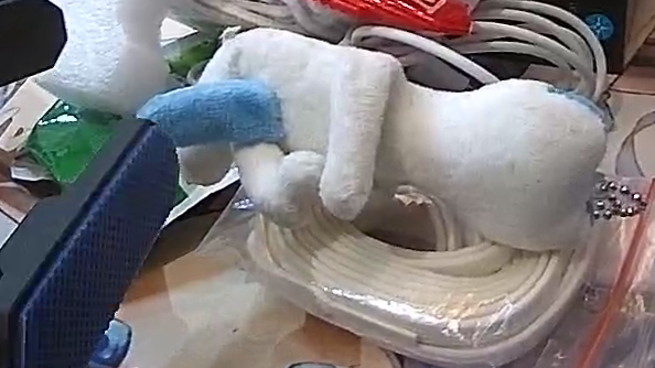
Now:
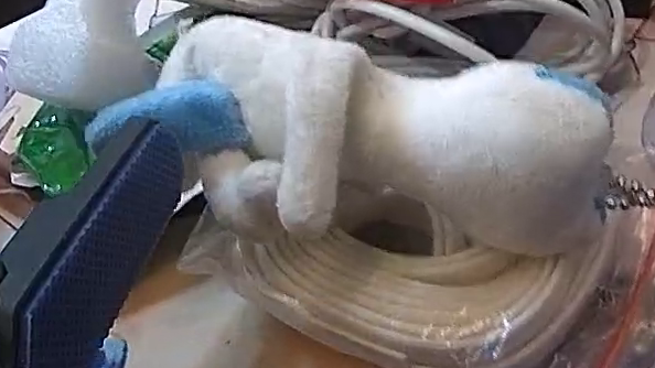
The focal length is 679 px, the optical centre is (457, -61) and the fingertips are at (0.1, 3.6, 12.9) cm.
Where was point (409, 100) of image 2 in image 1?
[436, 107]
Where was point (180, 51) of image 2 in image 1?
[224, 55]
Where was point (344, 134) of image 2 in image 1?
[380, 132]
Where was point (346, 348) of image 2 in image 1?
[358, 329]
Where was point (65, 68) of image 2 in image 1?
[98, 66]
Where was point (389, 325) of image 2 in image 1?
[403, 306]
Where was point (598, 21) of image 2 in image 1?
[586, 66]
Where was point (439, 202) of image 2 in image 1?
[453, 198]
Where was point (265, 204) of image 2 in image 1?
[306, 187]
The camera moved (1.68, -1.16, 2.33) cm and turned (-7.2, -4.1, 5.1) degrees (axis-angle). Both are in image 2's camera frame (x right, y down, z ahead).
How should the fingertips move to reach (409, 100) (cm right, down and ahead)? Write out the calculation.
In image 1: (436, 107)
Lens distortion: small
With the camera's turn undone = (436, 107) rotated by (7.2, 4.1, -5.1) degrees = (495, 18)
Shift in x = 495 - 409 = 86 px
Pixels from centre = 495 - 457 = 38 px
Depth = (focal length * move right - pixels from centre * move ahead) / shift = (679 * 1.68 - 38 * 2.33) / 86 = (1140.72 - 88.54) / 86 = 1052.18 / 86 = 12.2 cm
Right of the camera = (x - centre x) * depth / focal length = (409 - 457) * 12.2 / 679 = -0.9 cm
Down from the camera = (y - centre y) * depth / focal length = (100 - (-61)) * 12.2 / 679 = 2.9 cm
Offset = (right, down, depth) - fingertips = (-0.9, 2.9, 12.2) - (0.1, 3.6, 12.9) = (-1.0, -0.7, -0.7) cm
Between the fingers? yes
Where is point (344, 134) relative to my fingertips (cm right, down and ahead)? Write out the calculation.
In image 1: (380, 132)
Lens distortion: small
With the camera's turn undone = (380, 132) rotated by (7.2, 4.1, -5.1) degrees = (443, 46)
Shift in x = 443 - 344 = 99 px
Pixels from centre = 443 - 457 = -14 px
Depth = (focal length * move right - pixels from centre * move ahead) / shift = (679 * 1.68 - (-14) * 2.33) / 99 = (1140.72 - (-32.62)) / 99 = 1173.34 / 99 = 11.9 cm
Right of the camera = (x - centre x) * depth / focal length = (344 - 457) * 11.9 / 679 = -2.0 cm
Down from the camera = (y - centre y) * depth / focal length = (134 - (-61)) * 11.9 / 679 = 3.4 cm
Offset = (right, down, depth) - fingertips = (-2.0, 3.4, 11.9) - (0.1, 3.6, 12.9) = (-2.1, -0.2, -1.0) cm
Between the fingers? maybe
